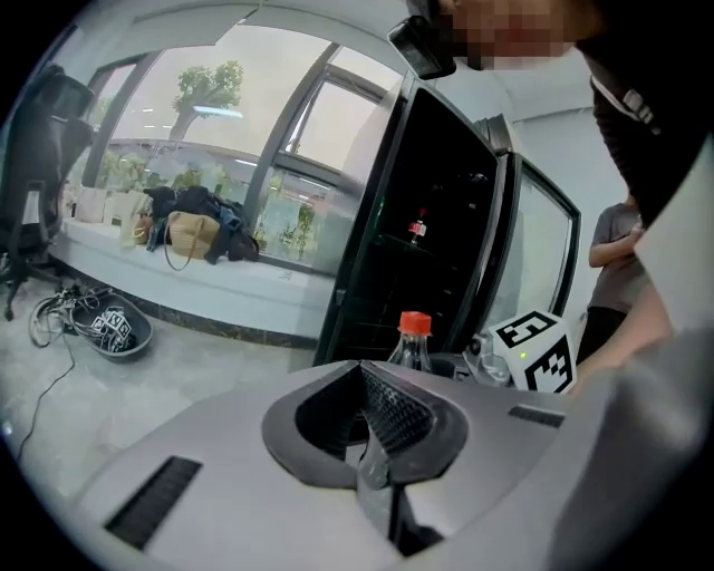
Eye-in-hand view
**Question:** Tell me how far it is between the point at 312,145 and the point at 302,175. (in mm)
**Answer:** 234

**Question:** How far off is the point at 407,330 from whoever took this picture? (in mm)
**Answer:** 166

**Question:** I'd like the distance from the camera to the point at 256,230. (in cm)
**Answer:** 92.1

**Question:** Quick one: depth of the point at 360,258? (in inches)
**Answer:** 10.6

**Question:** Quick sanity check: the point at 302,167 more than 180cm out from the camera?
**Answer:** no

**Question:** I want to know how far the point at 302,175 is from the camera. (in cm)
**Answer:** 92.9

